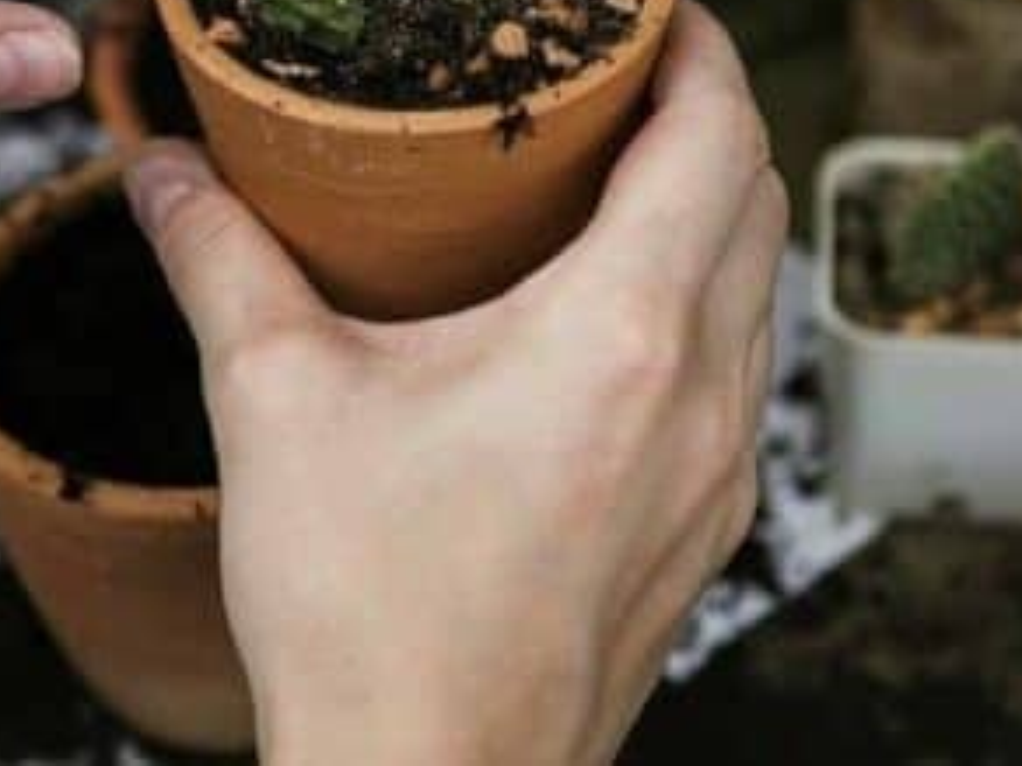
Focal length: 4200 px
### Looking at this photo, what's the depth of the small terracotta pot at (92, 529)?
About 76.4 cm.

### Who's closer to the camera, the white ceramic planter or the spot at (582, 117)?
The spot at (582, 117).

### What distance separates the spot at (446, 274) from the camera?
About 71.4 cm.

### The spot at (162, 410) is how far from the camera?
About 79.5 cm.

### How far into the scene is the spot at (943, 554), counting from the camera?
About 85.9 cm.

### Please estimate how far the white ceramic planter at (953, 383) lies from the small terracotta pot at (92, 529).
About 18.7 cm.

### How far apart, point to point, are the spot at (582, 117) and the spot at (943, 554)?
About 21.0 cm.

